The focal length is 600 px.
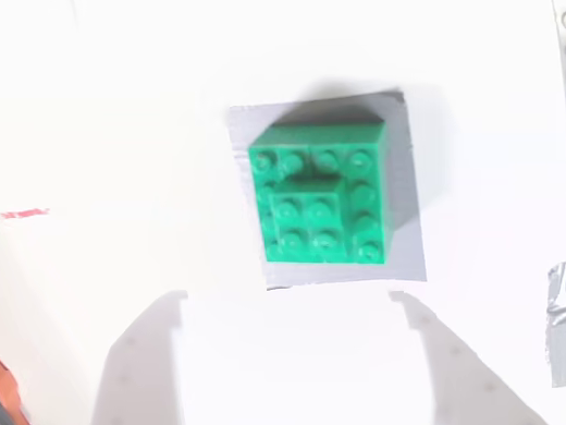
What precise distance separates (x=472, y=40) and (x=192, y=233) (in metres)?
0.11

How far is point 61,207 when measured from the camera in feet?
0.68

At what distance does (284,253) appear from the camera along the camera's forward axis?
0.16 metres

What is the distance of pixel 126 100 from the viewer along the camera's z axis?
179mm

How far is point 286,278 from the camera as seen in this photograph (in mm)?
189

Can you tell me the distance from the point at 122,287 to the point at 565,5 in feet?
0.58

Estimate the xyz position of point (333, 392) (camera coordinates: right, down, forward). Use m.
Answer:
(0.018, 0.066, 0.205)

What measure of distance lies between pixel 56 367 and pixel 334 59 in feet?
0.66

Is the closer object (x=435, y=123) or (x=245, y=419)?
(x=435, y=123)

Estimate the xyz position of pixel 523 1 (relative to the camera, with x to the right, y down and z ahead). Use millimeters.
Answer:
(60, -53, 130)

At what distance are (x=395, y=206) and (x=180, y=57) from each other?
0.250ft

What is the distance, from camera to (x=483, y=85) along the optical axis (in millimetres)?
144

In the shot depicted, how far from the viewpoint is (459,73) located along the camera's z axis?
5.68 inches

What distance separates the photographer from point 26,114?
7.66 inches

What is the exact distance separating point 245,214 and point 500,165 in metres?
0.08

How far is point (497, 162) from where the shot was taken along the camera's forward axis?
151 mm

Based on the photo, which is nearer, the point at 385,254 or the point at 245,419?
the point at 385,254

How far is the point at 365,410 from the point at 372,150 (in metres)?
0.11

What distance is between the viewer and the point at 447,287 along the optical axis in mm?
173

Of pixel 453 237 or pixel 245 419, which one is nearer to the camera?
pixel 453 237

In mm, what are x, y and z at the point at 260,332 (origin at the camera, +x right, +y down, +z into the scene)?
(-8, 42, 203)
